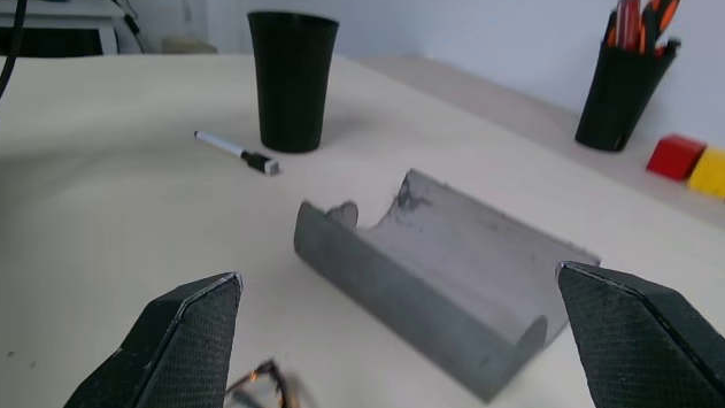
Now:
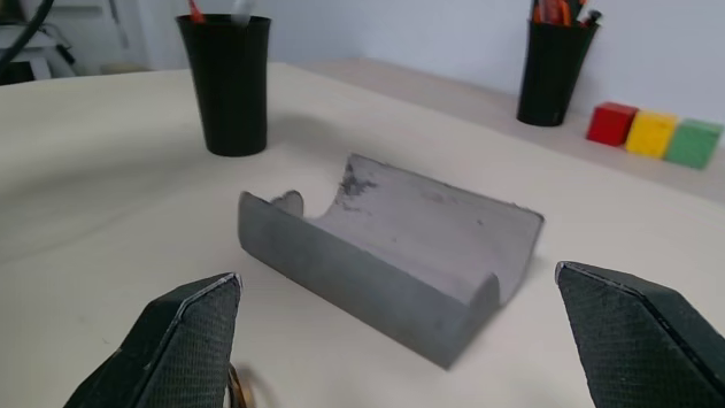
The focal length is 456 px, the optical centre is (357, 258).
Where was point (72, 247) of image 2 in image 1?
[137, 234]
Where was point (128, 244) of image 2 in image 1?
[188, 236]
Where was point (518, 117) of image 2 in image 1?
[577, 138]
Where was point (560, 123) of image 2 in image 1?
[620, 149]
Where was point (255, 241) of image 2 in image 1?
[310, 250]
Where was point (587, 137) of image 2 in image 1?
[648, 167]
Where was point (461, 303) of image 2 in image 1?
[509, 343]
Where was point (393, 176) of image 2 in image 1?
[450, 197]
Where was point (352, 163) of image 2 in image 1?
[409, 178]
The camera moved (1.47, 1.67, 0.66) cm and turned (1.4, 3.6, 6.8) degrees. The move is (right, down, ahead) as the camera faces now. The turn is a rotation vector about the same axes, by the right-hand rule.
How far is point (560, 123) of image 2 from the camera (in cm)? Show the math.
In image 1: (620, 149)
Lens distortion: small
Without the rotation = (620, 149) rotated by (-1.4, -3.6, -6.8) degrees = (568, 137)
Parallax in y = 137 - 123 = 14 px
Pixels from centre = 137 - 258 = -121 px
Depth = (focal length * move down - pixels from centre * move ahead) / parallax = (456 * 1.67 - (-121) * 0.66) / 14 = (761.52 - (-79.86)) / 14 = 841.38 / 14 = 60.1 cm
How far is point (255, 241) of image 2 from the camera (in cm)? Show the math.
In image 1: (310, 250)
Lens distortion: small
Without the rotation = (310, 250) rotated by (-1.4, -3.6, -6.8) degrees = (281, 268)
Parallax in y = 268 - 241 = 27 px
Pixels from centre = 268 - 258 = 10 px
Depth = (focal length * move down - pixels from centre * move ahead) / parallax = (456 * 1.67 - 10 * 0.66) / 27 = (761.52 - 6.6) / 27 = 754.92 / 27 = 28.0 cm
